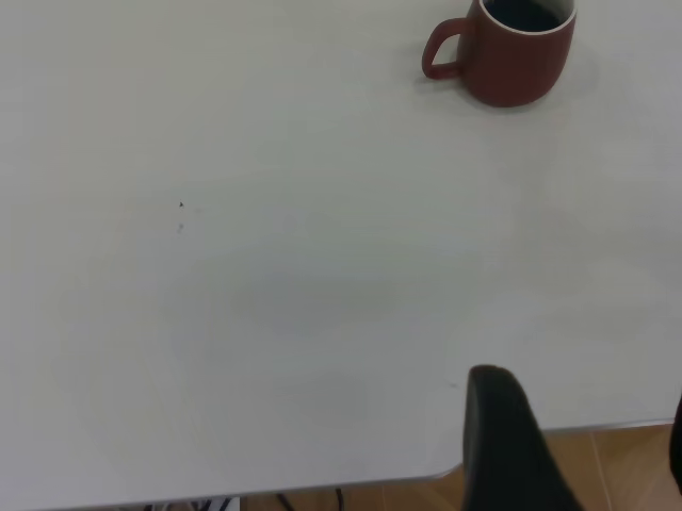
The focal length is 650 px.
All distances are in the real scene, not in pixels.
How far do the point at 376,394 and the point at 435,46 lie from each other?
0.297m

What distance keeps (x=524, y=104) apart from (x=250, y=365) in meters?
0.330

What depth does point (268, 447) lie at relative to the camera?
1.508ft

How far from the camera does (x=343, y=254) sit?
1.713 ft

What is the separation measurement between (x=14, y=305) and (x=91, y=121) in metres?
0.176

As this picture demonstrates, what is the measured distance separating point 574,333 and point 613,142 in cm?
18.3

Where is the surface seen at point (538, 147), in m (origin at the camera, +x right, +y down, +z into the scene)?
(0.164, -0.100, 0.564)

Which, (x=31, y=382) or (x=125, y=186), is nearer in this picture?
(x=31, y=382)

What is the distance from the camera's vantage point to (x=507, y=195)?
1.786 feet

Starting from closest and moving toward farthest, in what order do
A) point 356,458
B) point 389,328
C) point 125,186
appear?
point 356,458 → point 389,328 → point 125,186

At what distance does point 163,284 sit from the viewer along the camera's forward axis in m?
0.513

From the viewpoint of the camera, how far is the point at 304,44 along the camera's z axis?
0.615 metres

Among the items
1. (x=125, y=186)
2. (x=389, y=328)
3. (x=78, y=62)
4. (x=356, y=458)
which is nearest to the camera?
(x=356, y=458)

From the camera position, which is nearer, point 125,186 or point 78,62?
point 125,186

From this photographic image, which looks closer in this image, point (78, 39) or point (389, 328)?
point (389, 328)

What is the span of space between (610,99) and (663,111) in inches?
1.81

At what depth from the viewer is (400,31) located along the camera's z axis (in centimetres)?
62.1

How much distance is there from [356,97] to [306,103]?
0.149 ft

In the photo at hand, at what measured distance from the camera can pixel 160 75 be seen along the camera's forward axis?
601mm

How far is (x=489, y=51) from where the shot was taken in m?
0.529

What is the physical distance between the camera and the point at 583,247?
52.3cm

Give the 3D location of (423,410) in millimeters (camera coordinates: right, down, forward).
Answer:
(54, 106, 470)

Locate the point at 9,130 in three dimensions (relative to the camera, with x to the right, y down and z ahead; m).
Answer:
(-0.296, -0.116, 0.576)
